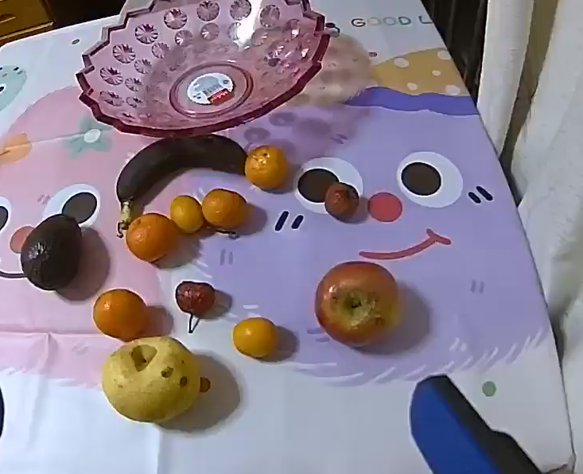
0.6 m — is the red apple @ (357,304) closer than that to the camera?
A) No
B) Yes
B
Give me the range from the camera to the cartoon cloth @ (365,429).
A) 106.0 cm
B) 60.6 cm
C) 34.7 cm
C
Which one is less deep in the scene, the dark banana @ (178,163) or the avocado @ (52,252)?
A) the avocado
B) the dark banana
A
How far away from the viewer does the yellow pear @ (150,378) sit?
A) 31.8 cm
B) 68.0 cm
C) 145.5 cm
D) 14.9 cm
A
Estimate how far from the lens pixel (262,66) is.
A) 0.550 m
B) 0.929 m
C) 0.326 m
A
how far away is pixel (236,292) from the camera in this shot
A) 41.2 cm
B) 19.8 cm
A
